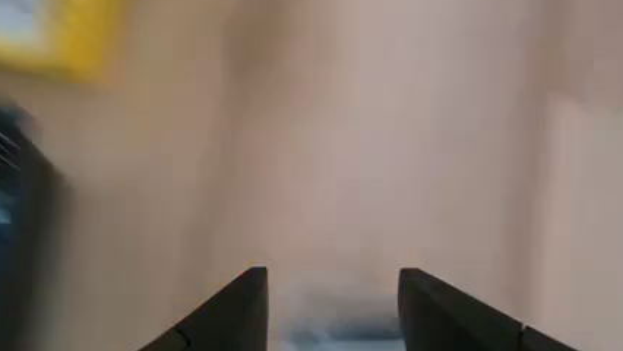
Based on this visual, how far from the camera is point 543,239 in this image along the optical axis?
0.637 ft

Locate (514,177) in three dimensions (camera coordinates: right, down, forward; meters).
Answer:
(0.084, 0.001, 0.200)

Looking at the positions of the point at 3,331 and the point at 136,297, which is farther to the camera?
the point at 136,297

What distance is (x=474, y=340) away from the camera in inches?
2.73

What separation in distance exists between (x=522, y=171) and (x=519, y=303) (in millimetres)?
54

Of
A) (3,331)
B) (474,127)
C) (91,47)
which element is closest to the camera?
(3,331)

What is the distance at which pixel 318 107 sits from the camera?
8.16 inches

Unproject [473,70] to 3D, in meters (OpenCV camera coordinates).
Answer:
(0.070, -0.045, 0.211)

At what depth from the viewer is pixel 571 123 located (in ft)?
0.674

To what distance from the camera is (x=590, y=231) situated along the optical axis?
195 mm

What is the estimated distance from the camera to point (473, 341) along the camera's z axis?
0.228 ft

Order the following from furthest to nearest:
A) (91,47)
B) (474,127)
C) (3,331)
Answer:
(474,127), (91,47), (3,331)

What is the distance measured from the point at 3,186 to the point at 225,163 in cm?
9.1

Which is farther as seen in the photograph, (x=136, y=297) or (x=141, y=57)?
(x=141, y=57)

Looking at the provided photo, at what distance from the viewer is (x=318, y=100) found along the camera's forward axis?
208 mm

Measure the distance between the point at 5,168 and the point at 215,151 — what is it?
0.270 feet

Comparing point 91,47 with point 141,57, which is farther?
point 141,57

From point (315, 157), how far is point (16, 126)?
0.364 ft

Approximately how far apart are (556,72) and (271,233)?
14.1 centimetres

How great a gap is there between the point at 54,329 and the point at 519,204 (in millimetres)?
199

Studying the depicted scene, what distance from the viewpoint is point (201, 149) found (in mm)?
203

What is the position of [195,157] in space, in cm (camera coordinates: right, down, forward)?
(-5.0, -0.8, 20.2)

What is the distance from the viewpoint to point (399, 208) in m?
0.197
